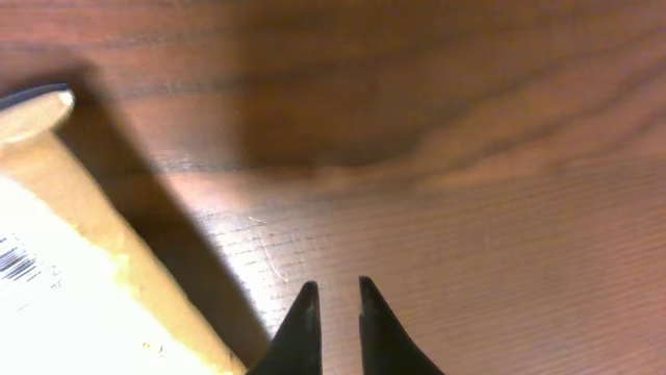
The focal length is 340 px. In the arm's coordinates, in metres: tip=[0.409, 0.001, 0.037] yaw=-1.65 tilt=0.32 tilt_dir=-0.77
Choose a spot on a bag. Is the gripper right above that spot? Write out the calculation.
Bag: at (62, 281)
Spot straight below the gripper: (306, 249)
Error right in the picture ≈ -0.084 m
Error up in the picture ≈ -0.002 m
Picture right, in the arm's axes = (cos(yaw), sin(yaw)) = (cos(-1.65), sin(-1.65)) = (-0.079, -0.997)
Picture up, in the arm's axes = (-sin(yaw), cos(yaw)) = (0.997, -0.079)
Move = error right · picture right + error up · picture up = -0.084 · (-0.079, -0.997) + (-0.002) · (0.997, -0.079) = (0.005, 0.084) m
Goal = tip + move = (0.409, 0.001) + (0.005, 0.084) = (0.414, 0.085) m
Length of the move = √(0.005² + 0.084²) = 0.084 m
Lined up (within 0.02 m)? 0.084 ≥ 0.02, so no
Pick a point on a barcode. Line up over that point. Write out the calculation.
Barcode: at (16, 265)
Spot straight below the gripper: (306, 249)
Error right in the picture ≈ -0.098 m
Error up in the picture ≈ 0.004 m
Picture right, in the arm's axes = (cos(yaw), sin(yaw)) = (cos(-1.65), sin(-1.65)) = (-0.079, -0.997)
Picture up, in the arm's axes = (-sin(yaw), cos(yaw)) = (0.997, -0.079)
Move = error right · picture right + error up · picture up = -0.098 · (-0.079, -0.997) + 0.004 · (0.997, -0.079) = (0.012, 0.097) m
Goal = tip + move = (0.409, 0.001) + (0.012, 0.097) = (0.421, 0.098) m
Length of the move = √(0.012² + 0.097²) = 0.098 m
Lined up before moving (within 0.02 m)? 0.098 ≥ 0.02, so no
